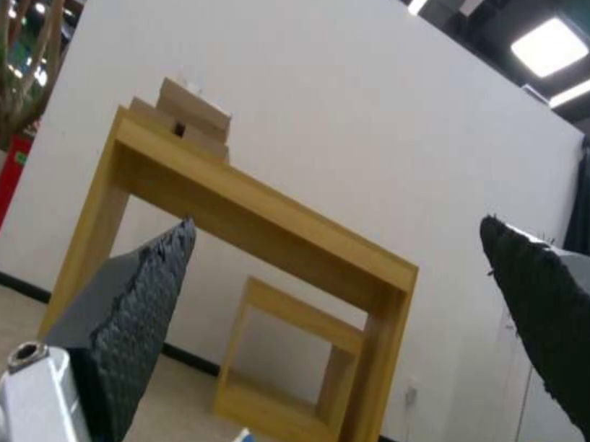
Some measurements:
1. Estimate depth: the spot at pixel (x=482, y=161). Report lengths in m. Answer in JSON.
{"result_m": 2.40}
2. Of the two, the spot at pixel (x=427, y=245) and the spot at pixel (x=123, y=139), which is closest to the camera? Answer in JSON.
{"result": "spot at pixel (x=123, y=139)"}
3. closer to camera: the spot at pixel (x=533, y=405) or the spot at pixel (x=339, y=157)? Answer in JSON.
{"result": "spot at pixel (x=533, y=405)"}
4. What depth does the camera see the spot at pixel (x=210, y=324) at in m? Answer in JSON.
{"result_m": 2.02}
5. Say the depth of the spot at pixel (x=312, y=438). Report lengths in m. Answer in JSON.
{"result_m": 1.59}
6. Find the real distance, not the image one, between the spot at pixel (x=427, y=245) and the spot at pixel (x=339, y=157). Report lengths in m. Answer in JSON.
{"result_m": 0.75}
